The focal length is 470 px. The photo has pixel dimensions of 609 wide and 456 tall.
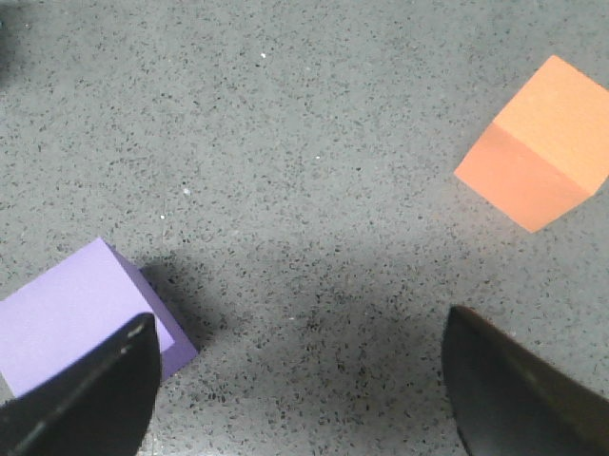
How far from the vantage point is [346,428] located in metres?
0.24

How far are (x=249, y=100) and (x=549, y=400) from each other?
0.887 feet

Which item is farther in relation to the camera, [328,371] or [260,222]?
[260,222]

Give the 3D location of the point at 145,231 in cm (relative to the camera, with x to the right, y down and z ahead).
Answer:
(-9.1, 0.8, 27.5)

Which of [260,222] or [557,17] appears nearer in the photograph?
[260,222]

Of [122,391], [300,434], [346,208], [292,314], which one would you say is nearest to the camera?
[122,391]

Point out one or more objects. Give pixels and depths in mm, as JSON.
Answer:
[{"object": "light purple cube", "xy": [81, 314], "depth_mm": 198}]

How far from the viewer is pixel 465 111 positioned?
1.033ft

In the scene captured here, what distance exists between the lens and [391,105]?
314 mm

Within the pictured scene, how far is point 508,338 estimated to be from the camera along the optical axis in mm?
92

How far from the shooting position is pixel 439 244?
0.28 metres

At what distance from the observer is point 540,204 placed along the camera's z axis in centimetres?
26.0

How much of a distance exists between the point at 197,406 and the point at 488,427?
0.19m

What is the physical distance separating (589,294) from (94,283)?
0.875 ft

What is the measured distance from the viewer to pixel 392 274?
27.3 centimetres

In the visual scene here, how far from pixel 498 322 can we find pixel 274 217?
142 mm

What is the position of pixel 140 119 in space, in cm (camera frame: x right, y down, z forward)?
(-10.3, -6.2, 30.0)

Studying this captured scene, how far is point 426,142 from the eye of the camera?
305 mm
